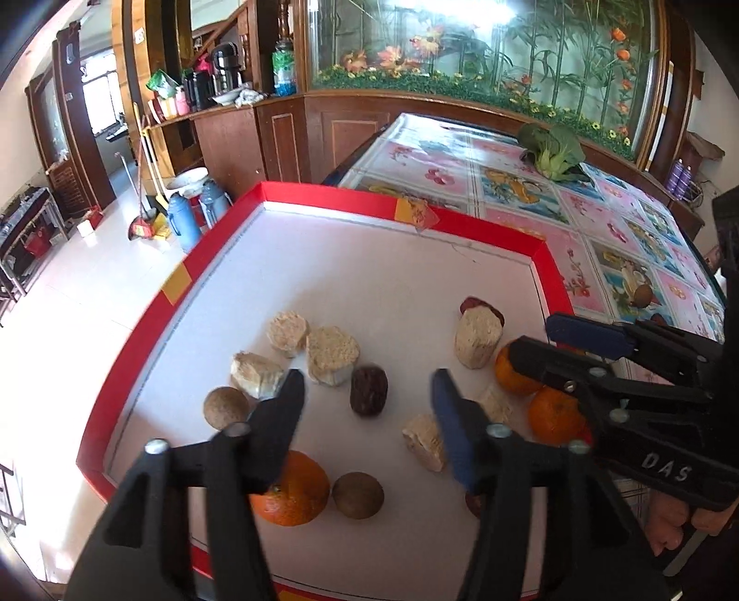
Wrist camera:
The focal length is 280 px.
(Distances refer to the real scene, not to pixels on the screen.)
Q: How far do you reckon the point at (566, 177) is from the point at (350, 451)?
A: 524mm
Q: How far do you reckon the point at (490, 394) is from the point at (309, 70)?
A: 1477mm
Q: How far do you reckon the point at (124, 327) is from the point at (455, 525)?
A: 1594mm
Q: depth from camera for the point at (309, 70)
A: 989mm
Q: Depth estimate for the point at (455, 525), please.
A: 98mm
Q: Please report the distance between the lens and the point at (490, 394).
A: 121mm
